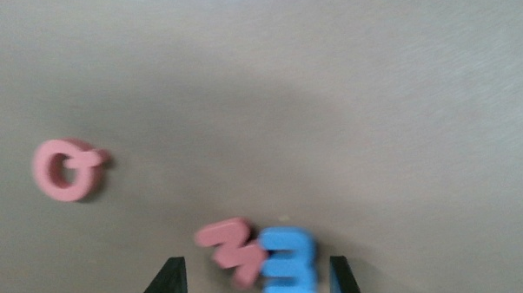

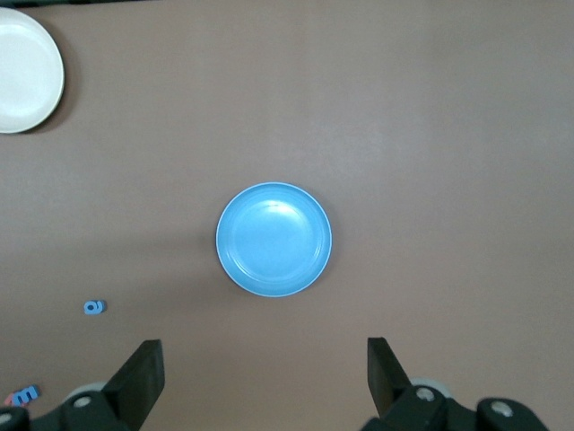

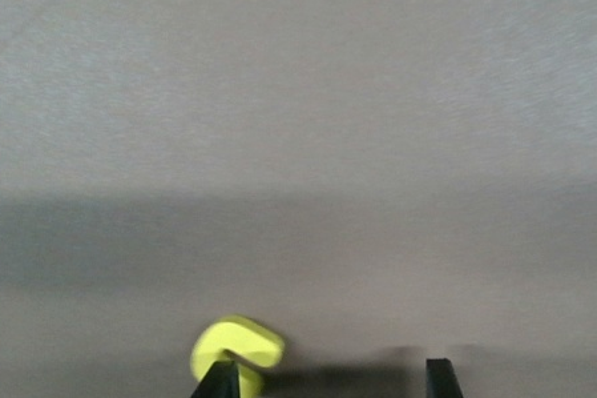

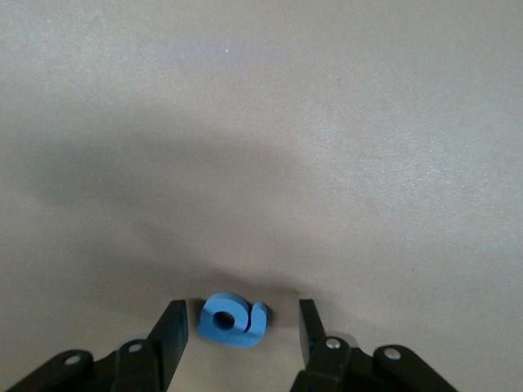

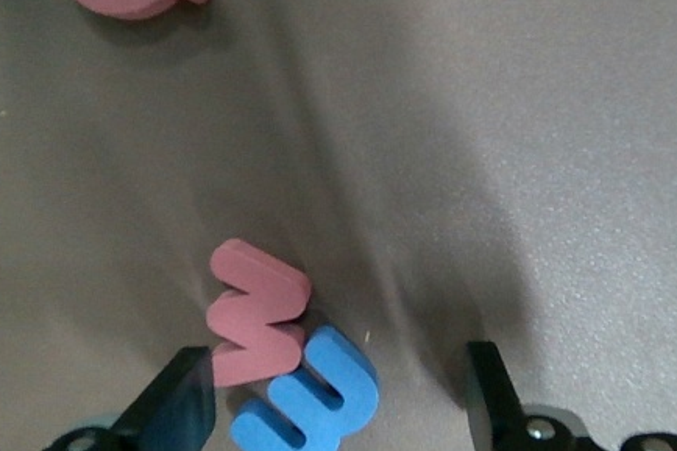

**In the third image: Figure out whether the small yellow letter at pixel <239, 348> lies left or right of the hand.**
left

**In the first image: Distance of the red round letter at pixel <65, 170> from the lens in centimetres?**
17.9 cm

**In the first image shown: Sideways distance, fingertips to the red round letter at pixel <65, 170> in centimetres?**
10.4 cm left

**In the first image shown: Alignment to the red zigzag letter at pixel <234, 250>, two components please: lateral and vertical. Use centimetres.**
1.1 cm left / 1.0 cm up

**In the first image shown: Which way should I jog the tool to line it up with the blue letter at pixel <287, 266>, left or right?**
right

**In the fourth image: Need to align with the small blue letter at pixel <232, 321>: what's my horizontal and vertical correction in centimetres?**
0.5 cm left / 0.3 cm down

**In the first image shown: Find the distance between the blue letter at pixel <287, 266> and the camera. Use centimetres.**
15.7 cm

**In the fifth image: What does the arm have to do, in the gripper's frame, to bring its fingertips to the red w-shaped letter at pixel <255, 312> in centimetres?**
2.0 cm left / 2.0 cm up / 1.3 cm back

